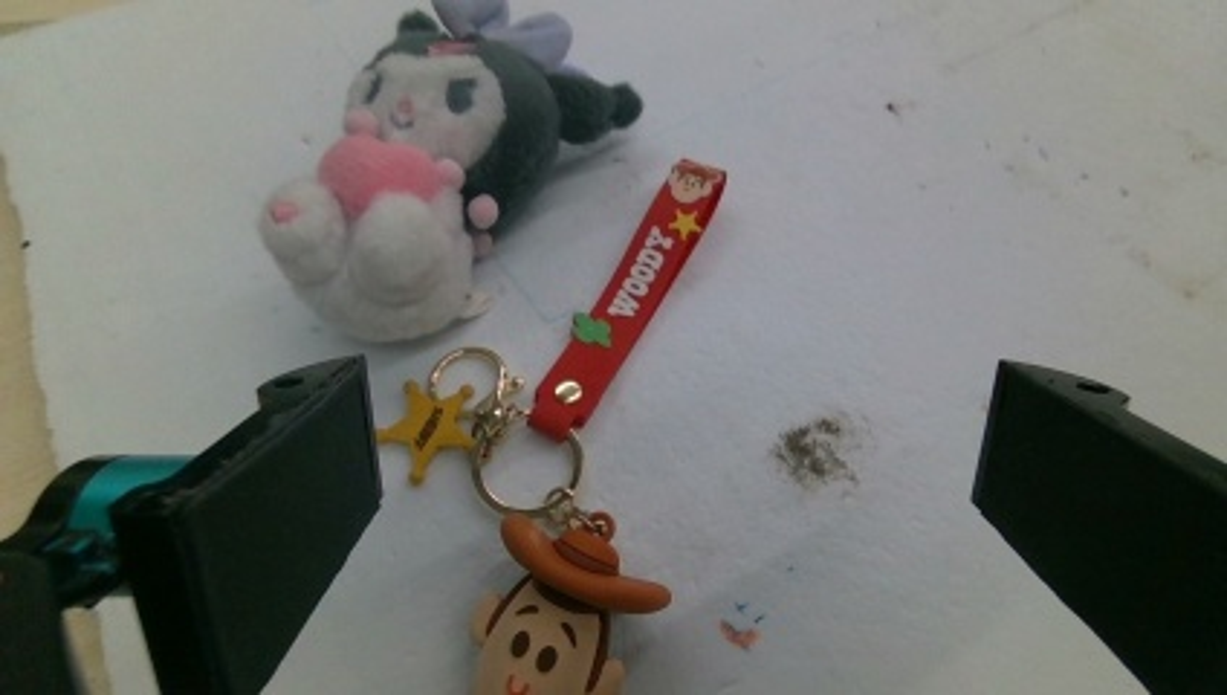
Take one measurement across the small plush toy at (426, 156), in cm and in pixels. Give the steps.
Real size ≈ 5.8 cm
Endpoints: (351, 96), (508, 221)
Apparent size = sqrt((508 - 351)^2 + (221 - 96)^2) = 201 px
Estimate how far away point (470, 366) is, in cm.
19.0
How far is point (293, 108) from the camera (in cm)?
25.0
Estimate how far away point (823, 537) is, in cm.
16.6
